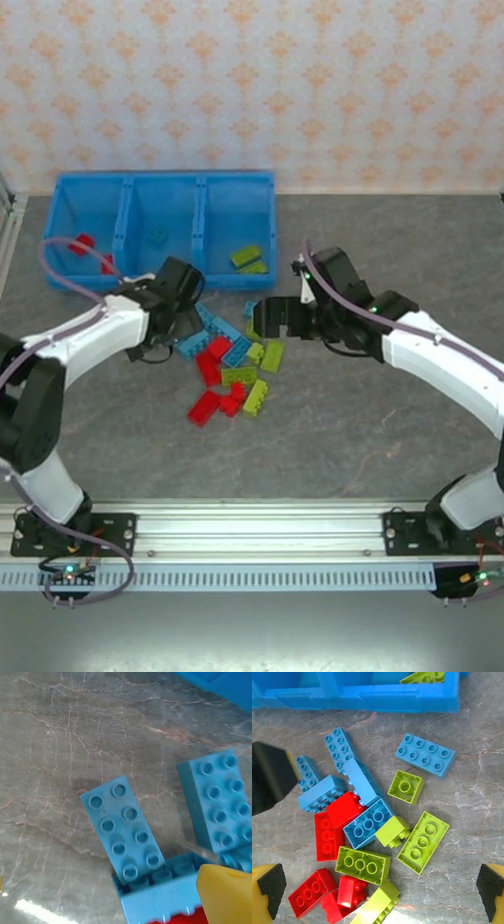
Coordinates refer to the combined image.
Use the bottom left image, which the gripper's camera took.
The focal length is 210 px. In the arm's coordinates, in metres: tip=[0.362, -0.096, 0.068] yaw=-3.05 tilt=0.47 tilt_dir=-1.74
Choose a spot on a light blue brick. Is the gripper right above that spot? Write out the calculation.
Light blue brick: at (122, 830)
Where the gripper would land: (88, 845)
Offset right in the image ≈ 0.020 m
Offset up in the image ≈ 0.013 m
Image right, in the arm's axes = (cos(yaw), sin(yaw)) = (cos(-3.05), sin(-3.05)) = (-0.996, -0.091)
Image up, in the arm's axes = (-sin(yaw), cos(yaw)) = (0.091, -0.996)
Move = offset right · image right + offset up · image up = 0.020 · (-0.996, -0.091) + 0.013 · (0.091, -0.996) = (-0.019, -0.015) m
New position = tip + move = (0.362, -0.096) + (-0.019, -0.015) = (0.343, -0.111) m
Distance to move = √((-0.019)² + (-0.015)²) = 0.024 m
Lined up (within 0.02 m)? 0.024 ≥ 0.02, so no
